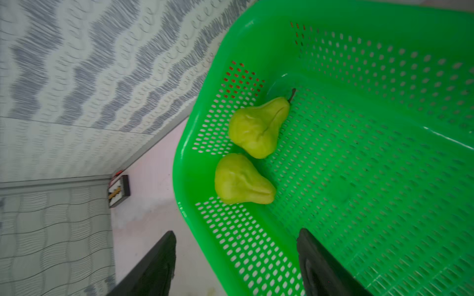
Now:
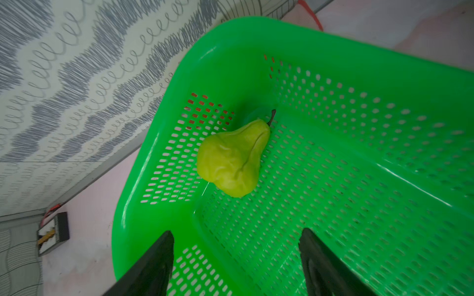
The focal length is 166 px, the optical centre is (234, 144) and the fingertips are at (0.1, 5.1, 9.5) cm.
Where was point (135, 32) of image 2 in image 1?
[188, 19]
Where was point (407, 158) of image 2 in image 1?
[427, 105]
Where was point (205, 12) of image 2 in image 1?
out of view
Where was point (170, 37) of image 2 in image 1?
[213, 21]
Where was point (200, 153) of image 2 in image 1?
[232, 120]
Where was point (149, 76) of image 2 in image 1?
[195, 56]
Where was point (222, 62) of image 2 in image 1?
[257, 33]
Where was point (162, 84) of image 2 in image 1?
[204, 63]
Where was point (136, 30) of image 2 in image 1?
[189, 17]
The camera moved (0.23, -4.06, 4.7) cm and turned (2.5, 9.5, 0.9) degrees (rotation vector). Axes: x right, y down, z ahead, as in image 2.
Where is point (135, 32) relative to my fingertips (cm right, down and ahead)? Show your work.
Match in image 1: (188, 19)
Lens distortion: small
Without the rotation = (188, 19) rotated by (-2.5, -9.5, -0.9) degrees = (157, 24)
Parallax in x = 157 - 135 = 22 px
Pixels from centre = 157 - 234 = -77 px
Depth = (focal length * move right - pixels from centre * move ahead) / parallax = (166 * 0.23 - (-77) * 4.7) / 22 = (38.18 - (-361.9)) / 22 = 400.08 / 22 = 18.2 cm
Right of the camera: about -10.9 cm
Down from the camera: about -11.5 cm
Offset = (right, down, depth) - fingertips = (-10.9, -11.5, 18.2) - (0.1, 5.1, 9.5) = (-11.0, -16.6, 8.7) cm
Is that point where the fingertips would close? no
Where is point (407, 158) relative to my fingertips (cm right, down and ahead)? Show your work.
Match in image 1: (427, 105)
Lens distortion: small, but non-square pixels can throw off triangulation
Depth by eye: about 12.9 cm
Right of the camera = (x - centre x) * depth / focal length = (407 - 234) * 12.9 / 166 = 13.4 cm
Down from the camera = (y - centre y) * depth / focal length = (158 - 144) * 12.9 / 166 = 1.1 cm
Offset = (right, down, depth) - fingertips = (13.4, 1.1, 12.9) - (0.1, 5.1, 9.5) = (13.3, -4.0, 3.4) cm
Is that point where the fingertips would close? no
